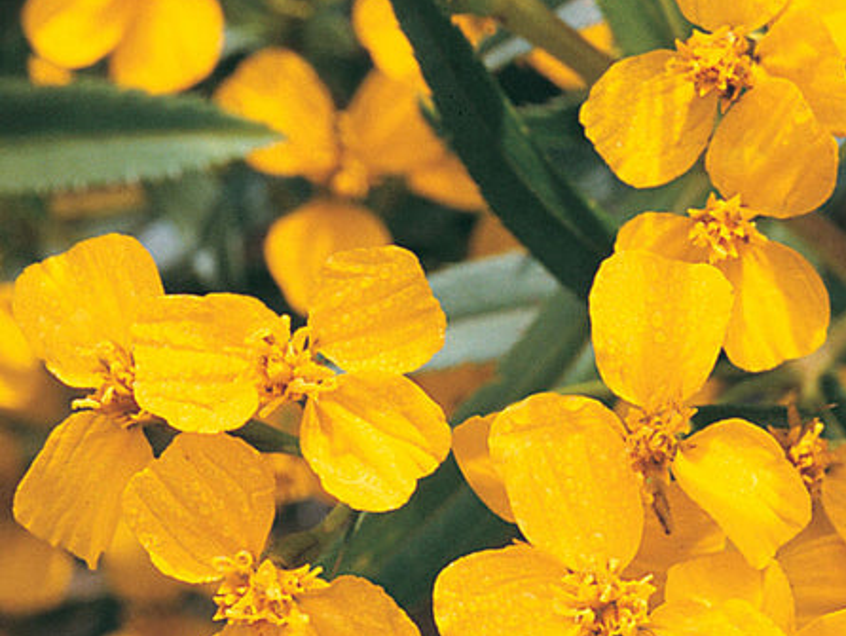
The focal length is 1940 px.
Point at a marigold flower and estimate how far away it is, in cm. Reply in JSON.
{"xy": [93, 361], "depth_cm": 8.6}
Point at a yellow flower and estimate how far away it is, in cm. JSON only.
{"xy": [587, 576], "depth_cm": 8.2}
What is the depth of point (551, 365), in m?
0.101
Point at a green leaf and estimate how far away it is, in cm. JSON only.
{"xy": [446, 492], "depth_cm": 9.6}
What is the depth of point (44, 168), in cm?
11.2
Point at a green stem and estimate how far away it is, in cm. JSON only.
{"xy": [552, 35], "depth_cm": 9.4}
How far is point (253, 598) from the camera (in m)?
0.083
